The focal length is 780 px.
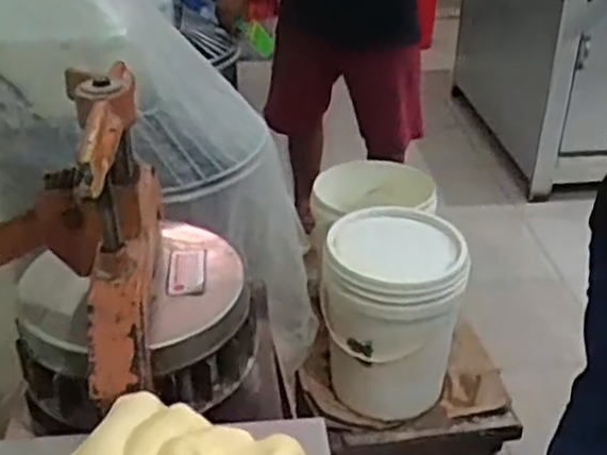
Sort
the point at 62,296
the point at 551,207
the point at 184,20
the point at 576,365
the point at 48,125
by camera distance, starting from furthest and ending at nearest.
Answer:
the point at 551,207, the point at 576,365, the point at 184,20, the point at 48,125, the point at 62,296

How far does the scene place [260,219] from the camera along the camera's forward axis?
1.552m

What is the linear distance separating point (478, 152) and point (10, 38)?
1681 mm

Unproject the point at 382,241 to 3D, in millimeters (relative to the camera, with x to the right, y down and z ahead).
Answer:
(175, 32, 1729)

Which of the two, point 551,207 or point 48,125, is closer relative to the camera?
point 48,125

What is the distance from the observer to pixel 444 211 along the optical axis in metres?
2.589

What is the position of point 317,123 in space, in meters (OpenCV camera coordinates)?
(0.041, -0.309, 2.316)

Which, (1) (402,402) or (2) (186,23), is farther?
(2) (186,23)

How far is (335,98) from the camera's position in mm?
2186

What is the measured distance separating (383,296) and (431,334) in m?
0.139

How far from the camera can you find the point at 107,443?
723mm

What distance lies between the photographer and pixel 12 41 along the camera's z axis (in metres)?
1.328

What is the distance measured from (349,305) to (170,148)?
483 millimetres

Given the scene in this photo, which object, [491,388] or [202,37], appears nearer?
[491,388]

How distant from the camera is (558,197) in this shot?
8.986ft

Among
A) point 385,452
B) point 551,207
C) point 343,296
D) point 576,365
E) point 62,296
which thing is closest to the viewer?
point 62,296

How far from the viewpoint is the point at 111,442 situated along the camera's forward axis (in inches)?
28.44

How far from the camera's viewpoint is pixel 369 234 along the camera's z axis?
173.6 cm

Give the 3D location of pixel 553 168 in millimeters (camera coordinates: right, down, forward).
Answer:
(862, -204, 2699)

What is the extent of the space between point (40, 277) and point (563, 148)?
218.9 cm

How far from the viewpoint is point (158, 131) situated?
138.0 cm

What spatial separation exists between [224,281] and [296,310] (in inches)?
25.88

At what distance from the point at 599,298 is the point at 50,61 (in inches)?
41.70
